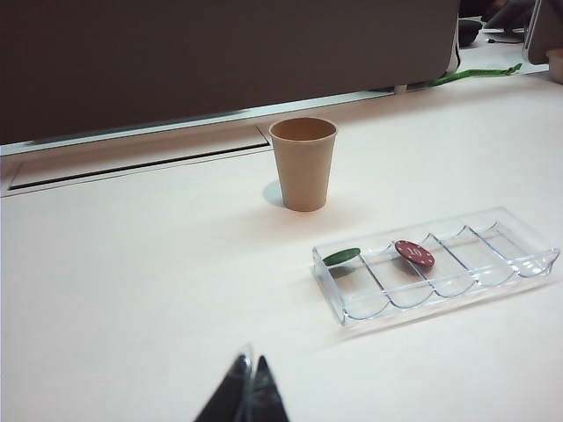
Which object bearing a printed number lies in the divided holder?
The red chip
How far does the red chip at 413,253 lie from the point of view of this shot? Report lengths in cm.
37.3 cm
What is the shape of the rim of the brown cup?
Round
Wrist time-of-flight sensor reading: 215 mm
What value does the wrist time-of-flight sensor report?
The wrist time-of-flight sensor reports 215 mm.
Which is the far one, the green chip at 342,257 or pixel 420,191?
pixel 420,191
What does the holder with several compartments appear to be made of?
It appears to be made of clear plastic.
